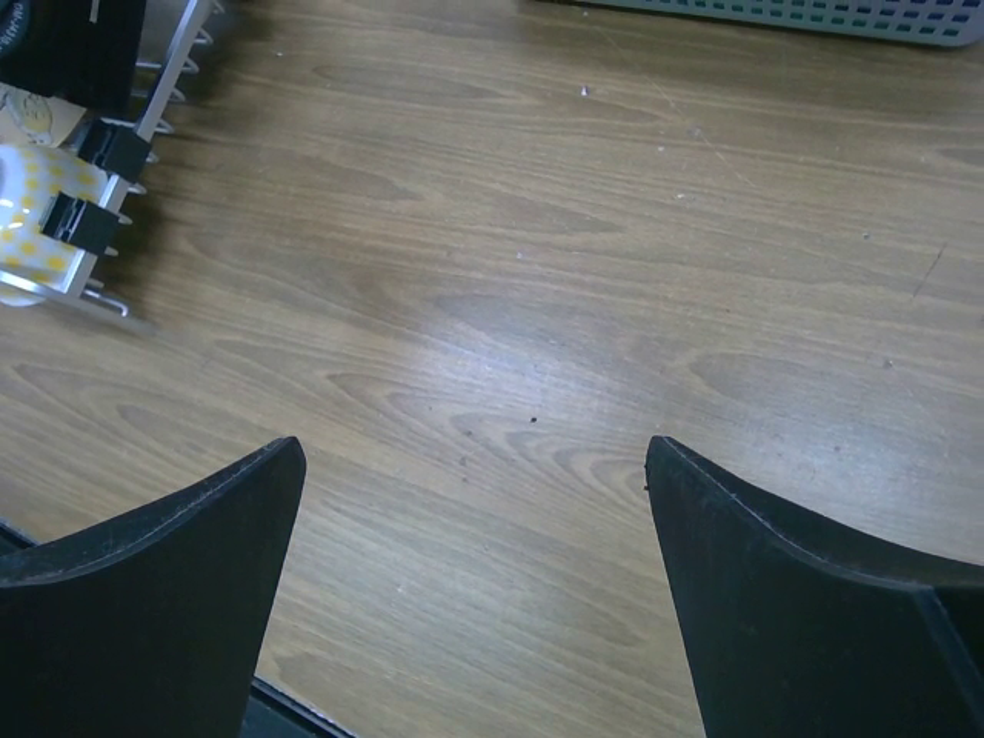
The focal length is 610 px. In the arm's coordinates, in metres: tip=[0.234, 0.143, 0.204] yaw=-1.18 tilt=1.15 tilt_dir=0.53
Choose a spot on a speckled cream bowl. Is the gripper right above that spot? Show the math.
Speckled cream bowl: pixel (36, 172)
Where the gripper would land: (592, 495)
Offset right in the picture ~ -0.334 m
Offset up in the picture ~ 0.208 m
Picture right, in the arm's axes = (cos(yaw), sin(yaw)) = (cos(-1.18), sin(-1.18)) = (0.381, -0.925)
Picture up, in the arm's axes = (-sin(yaw), cos(yaw)) = (0.925, 0.381)
Move = offset right * picture right + offset up * picture up = -0.334 * (0.381, -0.925) + 0.208 * (0.925, 0.381) = (0.065, 0.388) m
Target = tip + move = (0.234, 0.143) + (0.065, 0.388) = (0.299, 0.531) m
Length of the move = sqrt(0.065**2 + 0.388**2) = 0.393 m
Lined up (within 0.02 m)? 0.393 >= 0.02, so no
